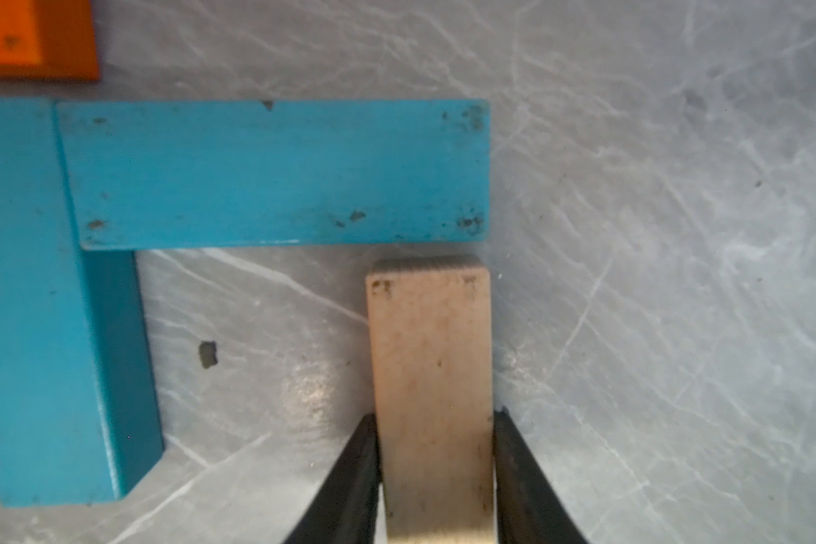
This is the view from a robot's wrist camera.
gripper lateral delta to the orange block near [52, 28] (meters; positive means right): -0.08
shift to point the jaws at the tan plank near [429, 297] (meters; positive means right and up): 0.00, 0.04
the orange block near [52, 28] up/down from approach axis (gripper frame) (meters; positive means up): 0.09
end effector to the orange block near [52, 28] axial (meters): 0.02
